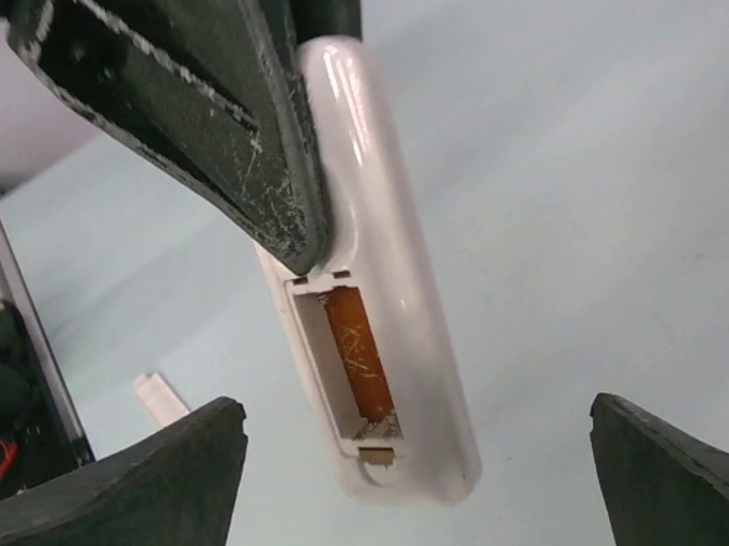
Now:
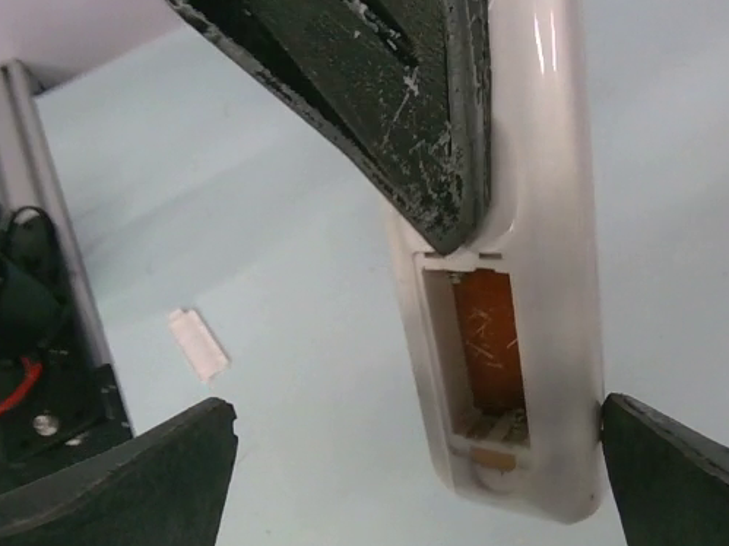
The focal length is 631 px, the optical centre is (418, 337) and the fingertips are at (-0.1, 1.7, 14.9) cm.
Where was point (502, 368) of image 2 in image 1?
[376, 376]
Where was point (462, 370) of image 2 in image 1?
[345, 384]
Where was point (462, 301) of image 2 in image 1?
[335, 322]
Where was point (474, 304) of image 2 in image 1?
[344, 324]
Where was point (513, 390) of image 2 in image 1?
[385, 393]
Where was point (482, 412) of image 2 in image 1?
[368, 420]
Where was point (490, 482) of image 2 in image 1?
[378, 478]
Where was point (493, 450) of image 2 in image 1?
[374, 446]
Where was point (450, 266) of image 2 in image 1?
[314, 288]
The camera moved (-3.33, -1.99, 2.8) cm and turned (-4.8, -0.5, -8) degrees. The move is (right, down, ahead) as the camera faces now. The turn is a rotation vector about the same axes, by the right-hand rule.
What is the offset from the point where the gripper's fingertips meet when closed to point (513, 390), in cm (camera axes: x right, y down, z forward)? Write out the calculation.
Same point in image 1: (385, 393)
Lens distortion: small
Without the rotation = (385, 393) rotated by (4.8, 0.5, 8) degrees = (387, 335)
Shift in x = 387 - 513 = -126 px
Pixels from centre = 387 - 418 = -31 px
Depth = (focal length * move right - pixels from centre * move ahead) / shift = (631 * (-3.33) - (-31) * 2.8) / (-126) = (-2101.23 - (-86.8)) / (-126) = -2014.43 / (-126) = 16.0 cm
Right of the camera = (x - centre x) * depth / focal length = (513 - 418) * 16.0 / 631 = 2.4 cm
Down from the camera = (y - centre y) * depth / focal length = (390 - 337) * 16.0 / 631 = 1.3 cm
Offset = (right, down, depth) - fingertips = (2.4, 1.3, 16.0) - (-0.1, 1.7, 14.9) = (2.5, -0.4, 1.1) cm
Between the fingers? maybe
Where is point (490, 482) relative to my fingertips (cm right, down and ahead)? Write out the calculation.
Same point in image 1: (378, 478)
Lens distortion: small
Without the rotation = (378, 478) rotated by (4.8, 0.5, 8) degrees = (369, 417)
Shift in x = 369 - 490 = -121 px
Pixels from centre = 369 - 418 = -49 px
Depth = (focal length * move right - pixels from centre * move ahead) / shift = (631 * (-3.33) - (-49) * 2.8) / (-121) = (-2101.23 - (-137.2)) / (-121) = -1964.03 / (-121) = 16.2 cm
Right of the camera = (x - centre x) * depth / focal length = (490 - 418) * 16.2 / 631 = 1.8 cm
Down from the camera = (y - centre y) * depth / focal length = (482 - 337) * 16.2 / 631 = 3.7 cm
Offset = (right, down, depth) - fingertips = (1.8, 3.7, 16.2) - (-0.1, 1.7, 14.9) = (1.9, 2.0, 1.3) cm
Between the fingers? no
